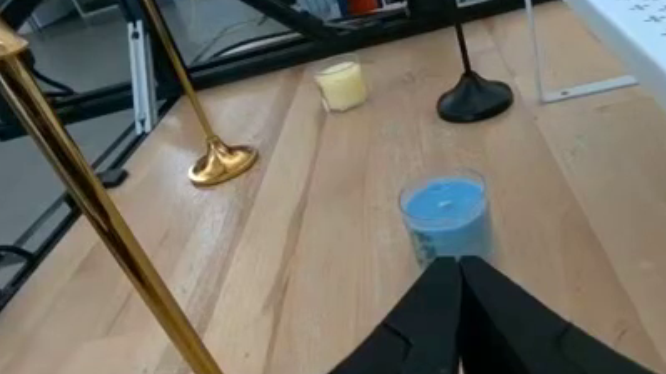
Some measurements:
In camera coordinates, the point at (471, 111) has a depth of 45.5 centimetres.
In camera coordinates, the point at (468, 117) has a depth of 45.3 centimetres.
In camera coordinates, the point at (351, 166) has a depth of 45.6 centimetres.
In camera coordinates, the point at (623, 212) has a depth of 29.9 centimetres.
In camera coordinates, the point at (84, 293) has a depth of 41.8 centimetres.
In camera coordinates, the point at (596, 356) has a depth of 6.2 centimetres.
